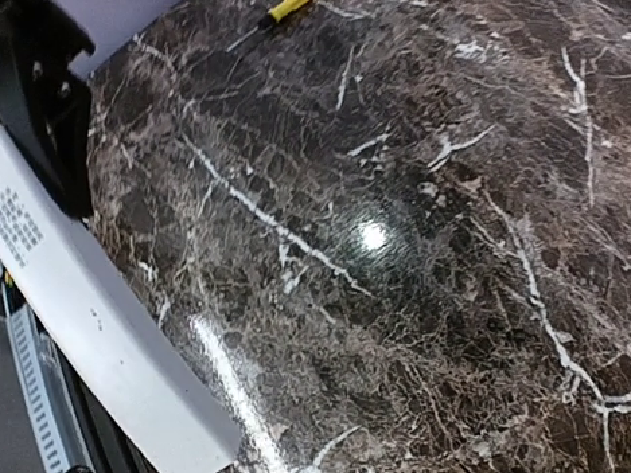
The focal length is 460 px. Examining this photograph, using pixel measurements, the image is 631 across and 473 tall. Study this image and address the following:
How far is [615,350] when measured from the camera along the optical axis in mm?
271

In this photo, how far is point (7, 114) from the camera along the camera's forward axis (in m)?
0.139

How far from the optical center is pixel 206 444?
0.475 ft

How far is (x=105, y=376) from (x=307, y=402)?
0.212 meters

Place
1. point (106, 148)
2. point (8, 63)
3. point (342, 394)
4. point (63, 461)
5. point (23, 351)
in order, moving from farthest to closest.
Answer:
point (106, 148) > point (23, 351) > point (63, 461) > point (342, 394) > point (8, 63)

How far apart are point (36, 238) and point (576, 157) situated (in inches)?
14.59

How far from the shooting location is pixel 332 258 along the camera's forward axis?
0.367 metres

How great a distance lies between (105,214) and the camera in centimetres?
47.4

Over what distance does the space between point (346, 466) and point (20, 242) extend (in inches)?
10.27

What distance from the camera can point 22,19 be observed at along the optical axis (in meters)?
0.148

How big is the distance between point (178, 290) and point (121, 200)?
0.472ft

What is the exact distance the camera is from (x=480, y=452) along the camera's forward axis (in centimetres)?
27.5

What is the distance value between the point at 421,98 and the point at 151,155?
0.959 feet

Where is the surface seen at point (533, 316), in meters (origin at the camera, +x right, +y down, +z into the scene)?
(0.155, 0.055, 0.300)

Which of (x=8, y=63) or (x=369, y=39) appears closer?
(x=8, y=63)

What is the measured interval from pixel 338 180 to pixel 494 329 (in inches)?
7.04

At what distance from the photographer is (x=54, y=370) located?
1.353ft

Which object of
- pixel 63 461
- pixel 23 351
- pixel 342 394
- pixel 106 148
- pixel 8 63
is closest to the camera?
pixel 8 63

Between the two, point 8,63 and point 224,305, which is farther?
point 224,305

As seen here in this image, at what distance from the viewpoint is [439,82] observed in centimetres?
40.3

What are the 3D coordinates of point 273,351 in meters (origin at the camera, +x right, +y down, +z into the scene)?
(-0.032, 0.090, 0.352)

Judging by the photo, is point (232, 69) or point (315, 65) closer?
point (315, 65)

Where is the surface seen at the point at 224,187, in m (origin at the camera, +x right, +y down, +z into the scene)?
(-0.087, -0.047, 0.432)
